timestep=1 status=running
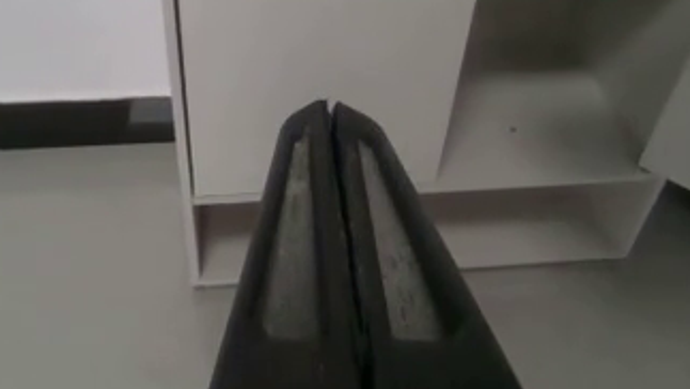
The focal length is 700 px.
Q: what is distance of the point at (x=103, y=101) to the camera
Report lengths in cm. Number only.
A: 73.6
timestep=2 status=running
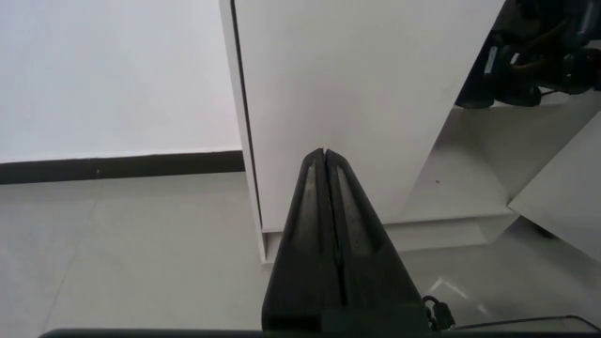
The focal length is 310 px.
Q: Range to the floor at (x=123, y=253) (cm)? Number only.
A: 53.9
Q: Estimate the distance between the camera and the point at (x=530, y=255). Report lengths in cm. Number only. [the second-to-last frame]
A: 73.5
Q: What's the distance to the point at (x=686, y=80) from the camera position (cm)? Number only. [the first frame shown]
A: 57.5
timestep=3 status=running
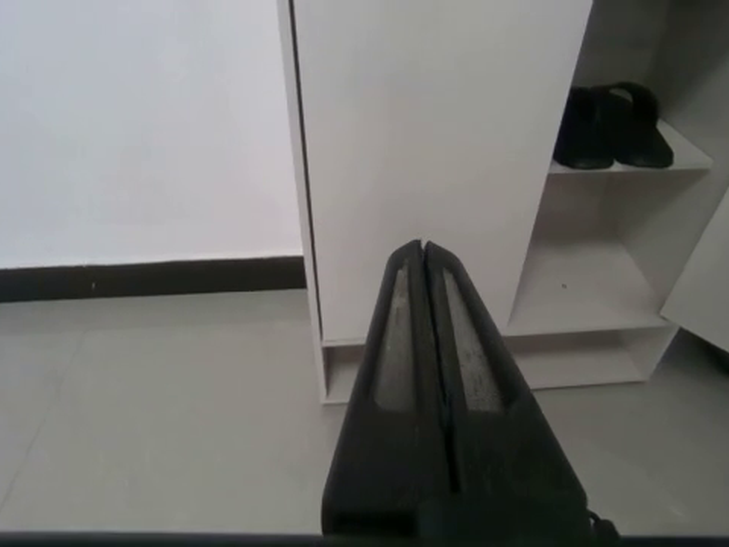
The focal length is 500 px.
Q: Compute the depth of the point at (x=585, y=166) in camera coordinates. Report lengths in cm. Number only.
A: 49.4
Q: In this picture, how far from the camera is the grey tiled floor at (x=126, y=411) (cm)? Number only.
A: 61.9
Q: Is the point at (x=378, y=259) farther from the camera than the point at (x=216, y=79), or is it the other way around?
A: point at (x=216, y=79)
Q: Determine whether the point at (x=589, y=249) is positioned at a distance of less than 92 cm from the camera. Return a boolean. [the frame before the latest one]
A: true
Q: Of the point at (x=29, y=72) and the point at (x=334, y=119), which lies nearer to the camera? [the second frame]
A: point at (x=334, y=119)
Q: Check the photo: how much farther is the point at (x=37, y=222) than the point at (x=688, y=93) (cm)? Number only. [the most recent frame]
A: 15.7
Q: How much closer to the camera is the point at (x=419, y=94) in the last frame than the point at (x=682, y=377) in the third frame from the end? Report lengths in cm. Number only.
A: 28.3
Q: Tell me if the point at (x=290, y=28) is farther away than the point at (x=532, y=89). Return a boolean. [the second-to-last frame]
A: false
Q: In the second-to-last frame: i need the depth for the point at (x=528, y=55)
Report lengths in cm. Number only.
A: 30.0
